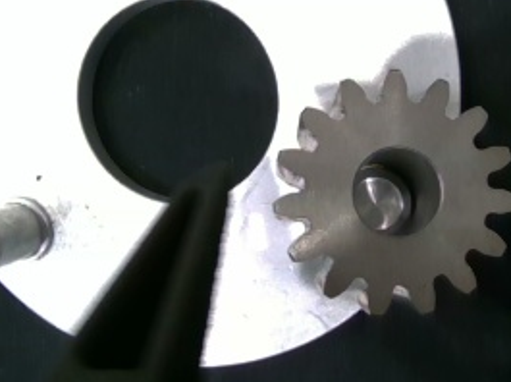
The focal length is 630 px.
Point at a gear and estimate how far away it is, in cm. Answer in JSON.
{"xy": [396, 199], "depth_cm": 12.6}
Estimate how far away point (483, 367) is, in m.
0.17
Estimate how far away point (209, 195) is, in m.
0.11
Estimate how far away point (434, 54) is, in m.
0.15
